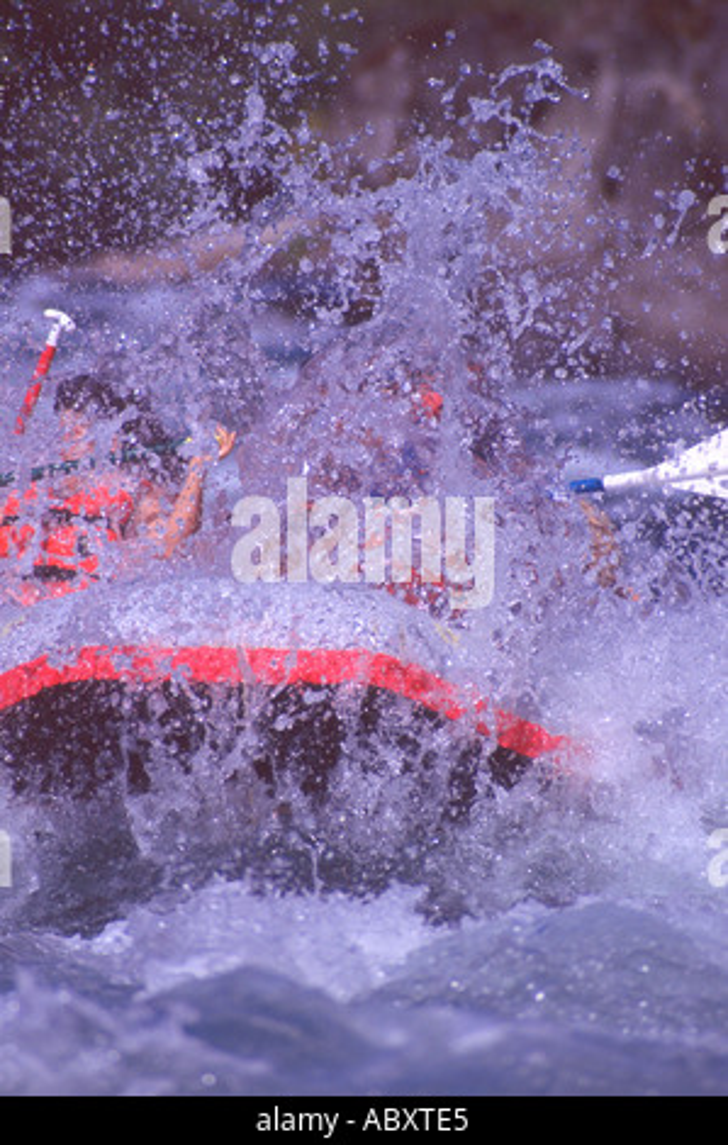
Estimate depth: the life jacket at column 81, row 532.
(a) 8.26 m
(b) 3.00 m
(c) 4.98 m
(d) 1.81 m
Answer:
b
